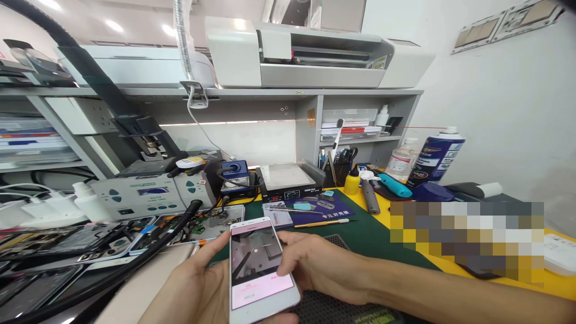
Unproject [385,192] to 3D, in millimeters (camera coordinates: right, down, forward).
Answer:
(273, 110, 394)

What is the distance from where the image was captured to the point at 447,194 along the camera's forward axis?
0.326 m

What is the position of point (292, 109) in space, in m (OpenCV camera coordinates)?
(0.023, -0.247, 0.516)

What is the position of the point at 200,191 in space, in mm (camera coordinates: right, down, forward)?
(-185, 84, 313)

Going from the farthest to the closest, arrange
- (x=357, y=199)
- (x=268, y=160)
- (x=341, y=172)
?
1. (x=268, y=160)
2. (x=341, y=172)
3. (x=357, y=199)

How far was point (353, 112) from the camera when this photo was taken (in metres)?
0.404

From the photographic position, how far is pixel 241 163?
42.6 centimetres

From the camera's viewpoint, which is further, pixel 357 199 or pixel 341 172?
pixel 341 172

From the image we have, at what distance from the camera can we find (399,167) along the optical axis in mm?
457

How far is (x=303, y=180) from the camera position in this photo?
38.4 cm

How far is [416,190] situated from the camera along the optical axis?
0.357 meters

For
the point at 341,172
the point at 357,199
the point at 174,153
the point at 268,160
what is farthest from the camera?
the point at 268,160

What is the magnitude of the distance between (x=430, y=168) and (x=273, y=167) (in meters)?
0.435

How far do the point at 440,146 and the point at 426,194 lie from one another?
0.155 meters

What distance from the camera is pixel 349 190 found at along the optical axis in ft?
1.306

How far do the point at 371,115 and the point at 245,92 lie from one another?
0.357 m

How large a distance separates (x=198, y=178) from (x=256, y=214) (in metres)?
0.168

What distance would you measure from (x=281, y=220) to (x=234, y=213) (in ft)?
0.385

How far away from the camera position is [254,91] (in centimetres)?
32.2

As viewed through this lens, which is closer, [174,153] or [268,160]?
[174,153]

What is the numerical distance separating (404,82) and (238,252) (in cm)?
62.7

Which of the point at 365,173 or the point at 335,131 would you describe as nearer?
the point at 335,131

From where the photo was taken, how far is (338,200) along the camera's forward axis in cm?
37.0
